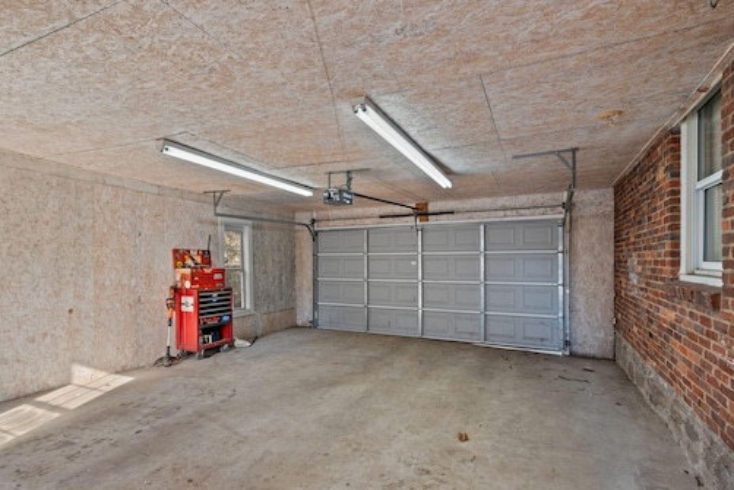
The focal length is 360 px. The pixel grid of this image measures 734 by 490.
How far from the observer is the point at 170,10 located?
167 centimetres

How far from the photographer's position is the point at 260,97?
253 cm

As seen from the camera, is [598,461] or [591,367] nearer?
[598,461]

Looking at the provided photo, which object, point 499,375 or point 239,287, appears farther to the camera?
point 239,287

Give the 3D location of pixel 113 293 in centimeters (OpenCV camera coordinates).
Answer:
(-332, 65, 475)

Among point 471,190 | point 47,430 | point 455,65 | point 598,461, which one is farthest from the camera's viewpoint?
point 471,190

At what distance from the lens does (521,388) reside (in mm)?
4108

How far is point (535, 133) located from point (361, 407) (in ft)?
10.1

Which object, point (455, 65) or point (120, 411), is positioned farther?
point (120, 411)

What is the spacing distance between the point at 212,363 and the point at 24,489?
291 cm

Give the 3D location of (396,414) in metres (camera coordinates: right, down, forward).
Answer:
(0.29, 1.64, 3.38)

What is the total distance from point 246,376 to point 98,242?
8.29 feet

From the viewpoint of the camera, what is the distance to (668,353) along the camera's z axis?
303 centimetres

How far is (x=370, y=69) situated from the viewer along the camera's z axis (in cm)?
215

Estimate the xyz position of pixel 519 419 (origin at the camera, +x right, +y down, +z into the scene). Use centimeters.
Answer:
(143, 164, 326)

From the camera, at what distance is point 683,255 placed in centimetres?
300

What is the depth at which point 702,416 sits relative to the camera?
234 cm

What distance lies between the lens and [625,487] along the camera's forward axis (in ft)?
7.24

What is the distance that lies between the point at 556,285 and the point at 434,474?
454cm

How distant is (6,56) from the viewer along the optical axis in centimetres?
204

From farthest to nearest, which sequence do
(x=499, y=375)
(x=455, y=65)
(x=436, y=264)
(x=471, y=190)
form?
(x=436, y=264) > (x=471, y=190) > (x=499, y=375) > (x=455, y=65)

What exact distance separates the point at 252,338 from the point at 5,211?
4.07 metres

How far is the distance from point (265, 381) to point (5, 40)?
3.72m
